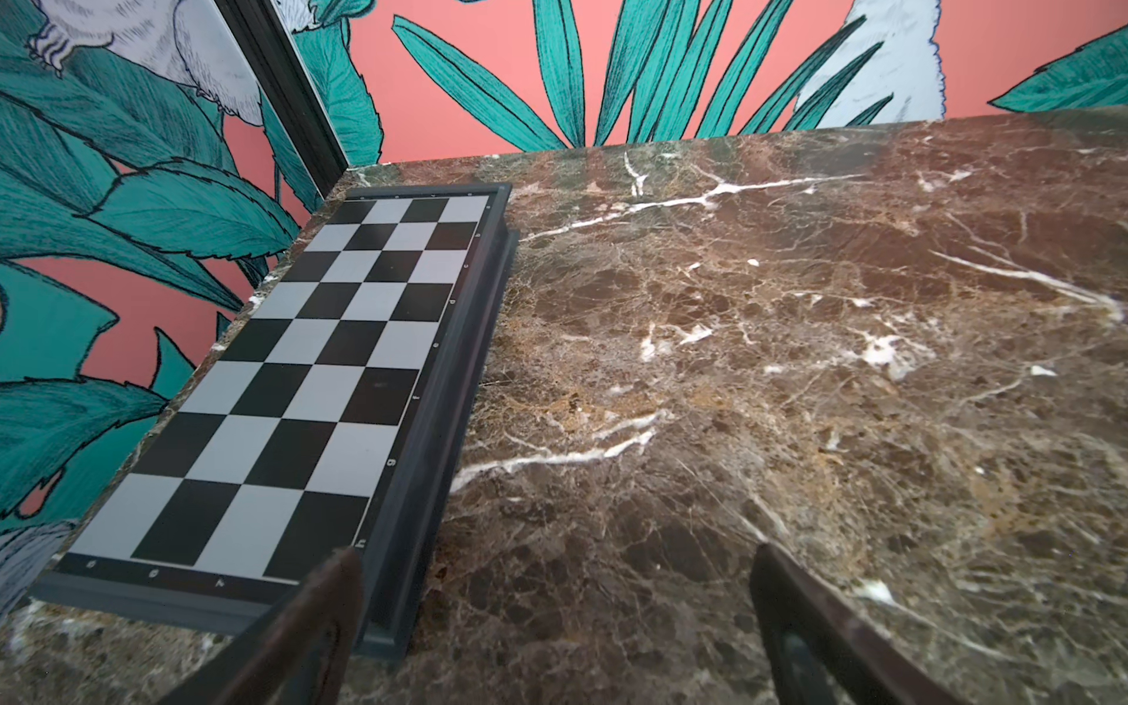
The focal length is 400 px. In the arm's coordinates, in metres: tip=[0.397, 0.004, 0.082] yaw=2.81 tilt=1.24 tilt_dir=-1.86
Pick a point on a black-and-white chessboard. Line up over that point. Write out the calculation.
Black-and-white chessboard: pixel (303, 456)
Spot straight below the gripper: (571, 632)
Error right in the picture ≈ -0.103 m
Error up in the picture ≈ 0.051 m
Picture right, in the arm's axes = (cos(yaw), sin(yaw)) = (cos(2.81), sin(2.81)) = (-0.946, 0.326)
Picture up, in the arm's axes = (-sin(yaw), cos(yaw)) = (-0.326, -0.946)
Move = error right * picture right + error up * picture up = -0.103 * (-0.946, 0.326) + 0.051 * (-0.326, -0.946) = (0.081, -0.082) m
Goal = tip + move = (0.397, 0.004) + (0.081, -0.082) = (0.478, -0.078) m
Length of the move = sqrt(0.081^2 + (-0.082)^2) = 0.115 m
Lined up already (within 0.02 m)? 0.115 >= 0.02, so no
